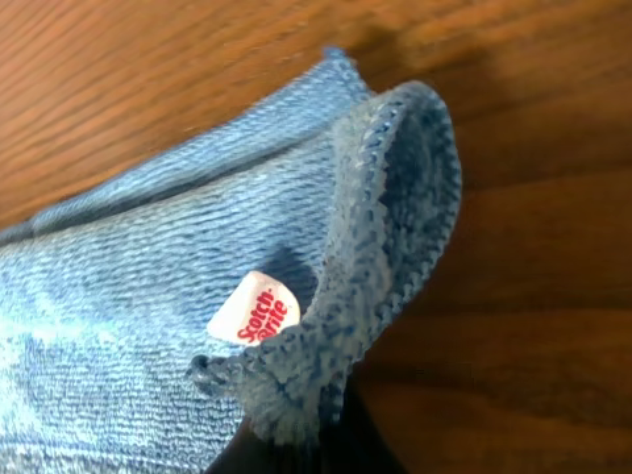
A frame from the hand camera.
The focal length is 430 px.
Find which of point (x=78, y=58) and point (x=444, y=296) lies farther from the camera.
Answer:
point (x=78, y=58)
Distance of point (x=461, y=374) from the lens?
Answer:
around 8.7 cm
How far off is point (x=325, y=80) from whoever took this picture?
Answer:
around 10.2 cm
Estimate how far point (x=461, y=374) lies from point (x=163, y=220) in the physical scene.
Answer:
around 8.3 cm
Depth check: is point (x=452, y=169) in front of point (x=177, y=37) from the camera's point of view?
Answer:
yes
